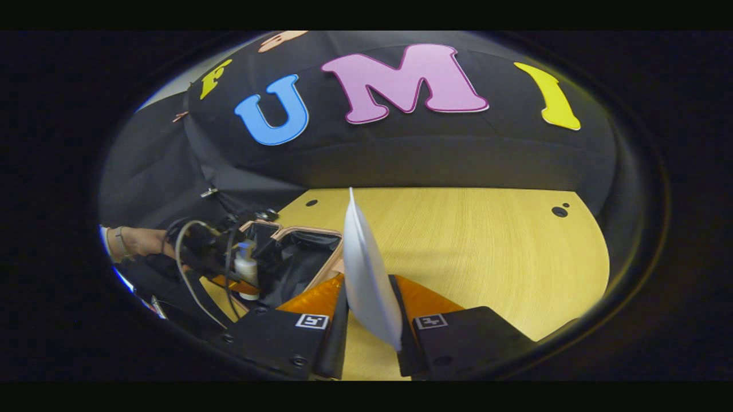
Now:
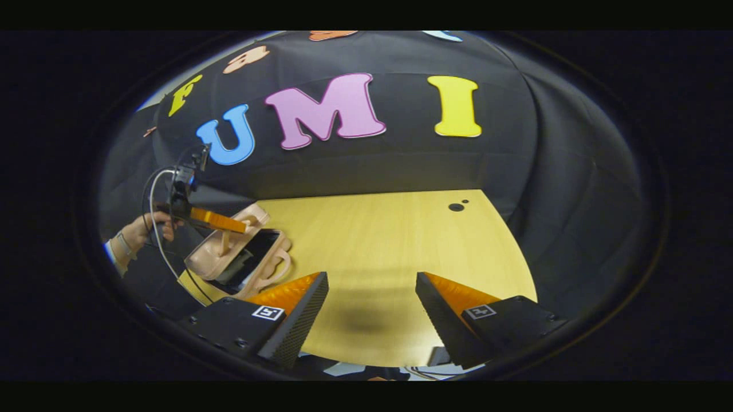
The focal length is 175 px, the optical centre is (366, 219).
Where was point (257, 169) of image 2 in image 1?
[313, 150]
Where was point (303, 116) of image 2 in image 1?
[376, 83]
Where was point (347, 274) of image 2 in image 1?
hidden
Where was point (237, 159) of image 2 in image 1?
[287, 137]
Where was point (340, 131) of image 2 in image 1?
[429, 103]
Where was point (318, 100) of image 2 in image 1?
[395, 66]
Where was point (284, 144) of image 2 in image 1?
[350, 117]
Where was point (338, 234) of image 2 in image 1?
[428, 241]
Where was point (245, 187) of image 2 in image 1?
[295, 173]
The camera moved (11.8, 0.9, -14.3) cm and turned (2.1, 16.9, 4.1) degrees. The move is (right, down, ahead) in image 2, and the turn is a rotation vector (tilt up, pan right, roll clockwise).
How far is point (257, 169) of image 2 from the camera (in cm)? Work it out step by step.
Match in image 1: (313, 150)
Lens distortion: too large to triangulate
Estimated depth ≈ 61.6 cm
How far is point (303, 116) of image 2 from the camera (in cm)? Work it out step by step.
Match in image 1: (376, 83)
Lens distortion: too large to triangulate
Estimated depth ≈ 43.1 cm
